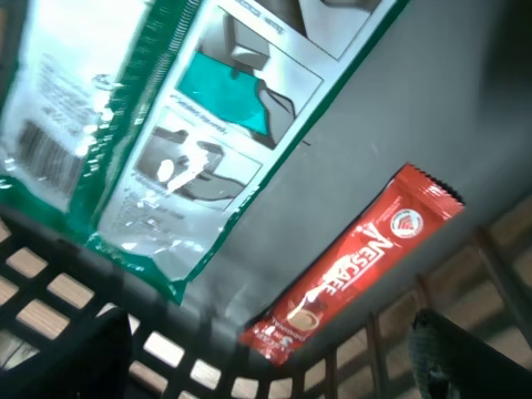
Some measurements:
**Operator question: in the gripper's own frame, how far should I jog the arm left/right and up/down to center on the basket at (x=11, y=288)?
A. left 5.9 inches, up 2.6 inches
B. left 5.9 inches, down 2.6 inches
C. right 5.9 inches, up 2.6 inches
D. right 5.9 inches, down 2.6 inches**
B

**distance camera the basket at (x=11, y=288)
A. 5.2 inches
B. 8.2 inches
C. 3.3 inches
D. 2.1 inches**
B

